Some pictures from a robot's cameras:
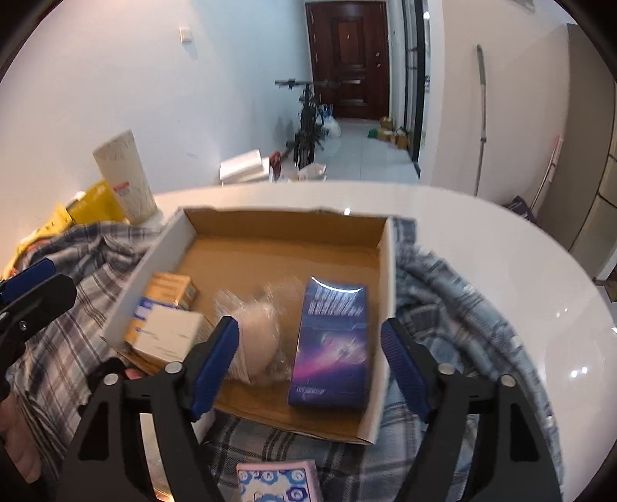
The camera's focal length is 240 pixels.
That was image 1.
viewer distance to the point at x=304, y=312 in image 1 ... 0.175 meters
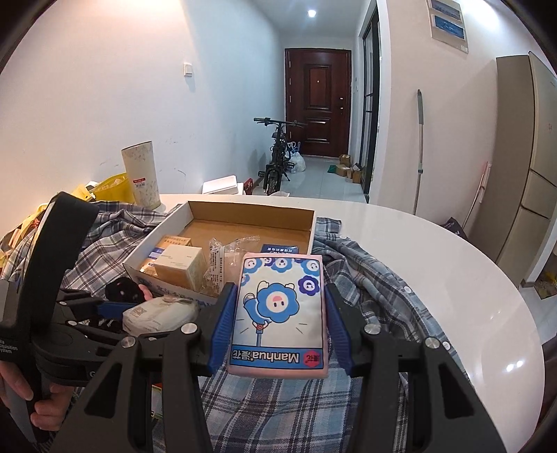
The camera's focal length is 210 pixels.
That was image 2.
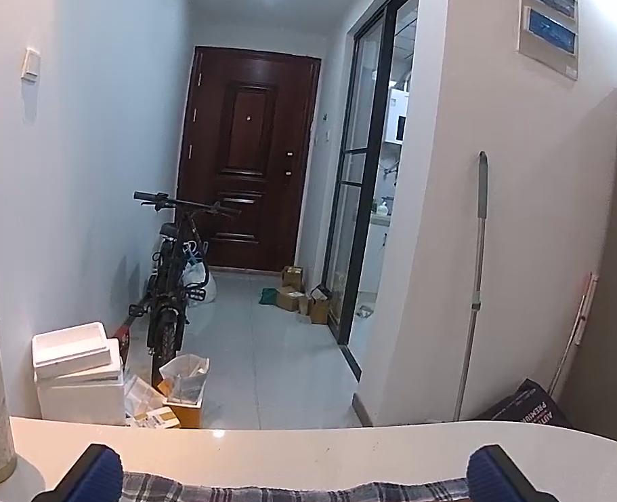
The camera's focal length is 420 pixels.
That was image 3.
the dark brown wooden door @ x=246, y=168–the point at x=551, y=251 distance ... 2.967 meters
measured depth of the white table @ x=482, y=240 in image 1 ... 0.255 meters
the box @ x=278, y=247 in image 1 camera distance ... 0.251 meters
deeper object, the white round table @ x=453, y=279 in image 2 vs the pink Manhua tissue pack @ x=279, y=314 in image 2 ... The white round table
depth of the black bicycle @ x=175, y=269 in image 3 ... 2.236 meters
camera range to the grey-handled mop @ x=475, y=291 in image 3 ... 1.403 meters
